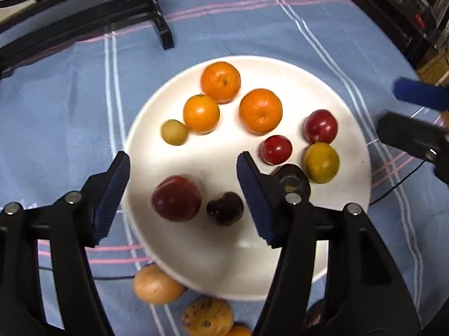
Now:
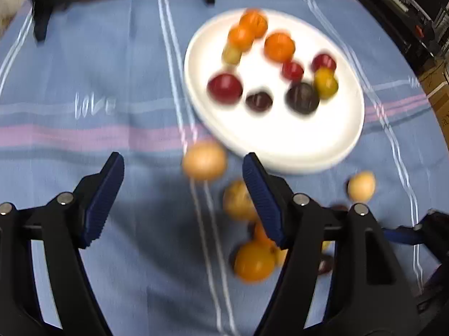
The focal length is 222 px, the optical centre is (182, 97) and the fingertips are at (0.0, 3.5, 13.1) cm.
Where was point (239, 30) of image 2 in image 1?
[197, 105]
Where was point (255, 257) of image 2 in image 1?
out of view
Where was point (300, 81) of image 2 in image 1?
[286, 164]
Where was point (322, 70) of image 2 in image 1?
[318, 145]
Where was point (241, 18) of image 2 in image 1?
[201, 78]
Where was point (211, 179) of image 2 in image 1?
[167, 304]
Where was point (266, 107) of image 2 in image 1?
[234, 217]
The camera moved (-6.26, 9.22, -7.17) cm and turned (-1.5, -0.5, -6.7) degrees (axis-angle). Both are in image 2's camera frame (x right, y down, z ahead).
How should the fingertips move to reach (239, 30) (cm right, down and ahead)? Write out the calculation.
Same point in image 1: (197, 105)
Lens distortion: small
Corrected for the turn = (197, 105) rotated by (1.5, 0.5, 6.7) degrees = (198, 101)
Parallax in y = 101 - 30 = 71 px
Pixels from centre = 101 - 97 = 4 px
Depth = (focal length × move down - pixels from centre × move ahead) / parallax = (222 × 9.22 - 4 × (-7.17)) / 71 = (2046.84 - (-28.68)) / 71 = 2075.52 / 71 = 29.2 cm
Right of the camera ≈ 8.1 cm
Down from the camera ≈ -9.5 cm
From the fingertips = (right, down, depth) - fingertips = (8.1, -9.5, 29.2) - (0.0, 3.5, 13.1) = (8.1, -13.0, 16.1) cm
Would closing now pinch that exact spot? no
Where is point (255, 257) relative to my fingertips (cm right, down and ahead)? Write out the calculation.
Same point in image 1: out of view, so can't triangulate
Depth by eye ≈ 14.9 cm
Right of the camera ≈ 6.4 cm
Down from the camera ≈ 14.0 cm
From the fingertips = (right, down, depth) - fingertips = (6.4, 14.0, 14.9) - (0.0, 3.5, 13.1) = (6.4, 10.5, 1.8) cm
Would closing now pinch that exact spot? no
